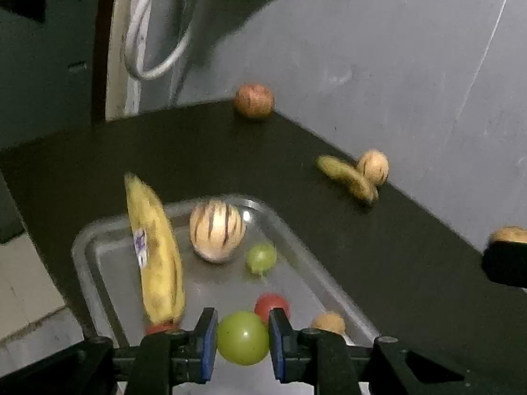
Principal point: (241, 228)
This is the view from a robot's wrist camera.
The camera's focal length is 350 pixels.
Using a camera-centered coordinate system with x right, y down, z forward, where is the banana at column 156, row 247, in cm?
=> -7.1, 1.2, 27.6
